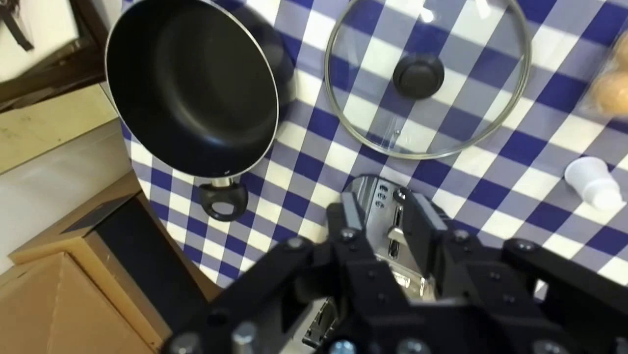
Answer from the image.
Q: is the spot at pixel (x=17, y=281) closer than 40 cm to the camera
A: No
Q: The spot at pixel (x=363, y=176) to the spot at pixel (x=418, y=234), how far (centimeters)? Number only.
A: 41.5
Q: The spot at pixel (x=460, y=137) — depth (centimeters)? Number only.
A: 49.9
